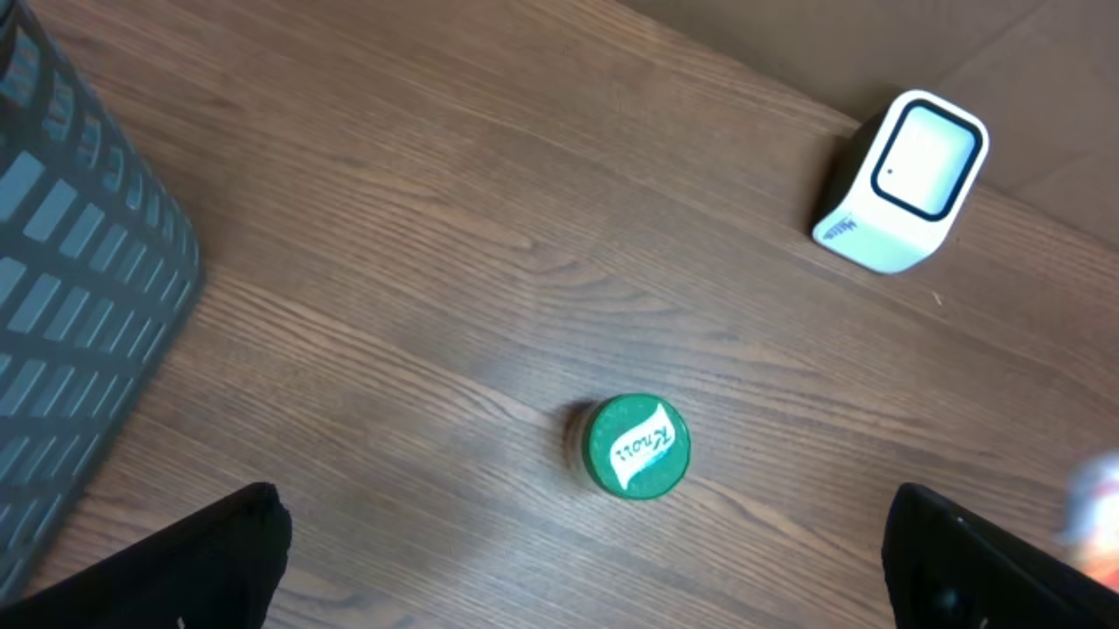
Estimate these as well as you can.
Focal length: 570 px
I need the image direction: is the green lid at (635, 437) up or down from the white barcode scanner at (899, 184) in this shot? Answer: down
Does the grey ribbed bin at (98, 245) appear to the left or to the right of the white barcode scanner at (899, 184) in the frame? Answer: left
Judging by the photo, is the grey ribbed bin at (98, 245) more to the left or more to the right than the green lid at (635, 437)? Answer: left
With the green lid at (635, 437) as the fixed target, is the grey ribbed bin at (98, 245) moved down or up in the image? Answer: down
If the fingers spread to 2 in, is the green lid at (635, 437) narrow enough for them? Yes or no? Answer: no
hey, quick one: if someone slid the white barcode scanner at (899, 184) over to the grey ribbed bin at (98, 245), would it be getting closer to the camera or farther from it? Answer: closer
